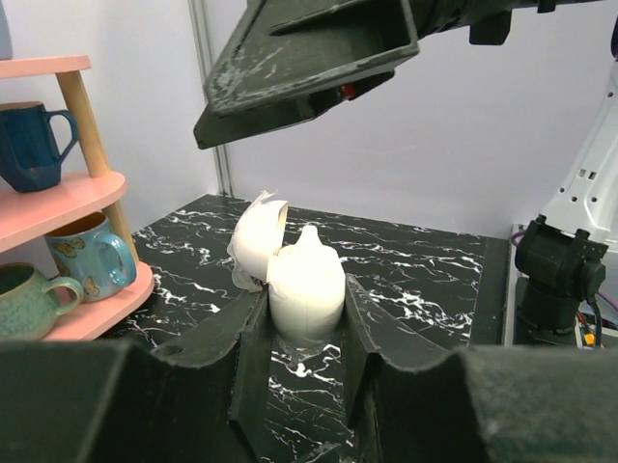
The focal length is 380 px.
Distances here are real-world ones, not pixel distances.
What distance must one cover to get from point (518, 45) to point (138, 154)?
0.76 m

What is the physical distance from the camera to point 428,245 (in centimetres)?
71.8

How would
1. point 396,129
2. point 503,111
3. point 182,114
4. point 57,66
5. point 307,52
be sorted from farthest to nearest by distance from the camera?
point 182,114
point 396,129
point 503,111
point 57,66
point 307,52

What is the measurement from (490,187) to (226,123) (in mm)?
674

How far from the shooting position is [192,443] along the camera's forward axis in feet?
0.15

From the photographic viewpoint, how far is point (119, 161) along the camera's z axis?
775 mm

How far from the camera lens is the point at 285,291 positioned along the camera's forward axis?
11.0 centimetres

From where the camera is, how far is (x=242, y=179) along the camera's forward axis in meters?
1.04

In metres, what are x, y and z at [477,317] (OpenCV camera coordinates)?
(0.239, 0.119, 0.536)

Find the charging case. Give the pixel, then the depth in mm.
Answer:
(307,285), 110 mm

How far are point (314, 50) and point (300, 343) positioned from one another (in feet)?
0.35

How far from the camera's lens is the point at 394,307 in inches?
22.18

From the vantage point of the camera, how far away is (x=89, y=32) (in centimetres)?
66.9

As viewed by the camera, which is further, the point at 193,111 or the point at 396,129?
the point at 193,111

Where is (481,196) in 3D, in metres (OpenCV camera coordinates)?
(0.352, -0.080, 0.771)

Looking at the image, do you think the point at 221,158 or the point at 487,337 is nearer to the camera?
the point at 487,337

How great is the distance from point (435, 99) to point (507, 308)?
16.37 inches

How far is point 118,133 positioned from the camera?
760 millimetres
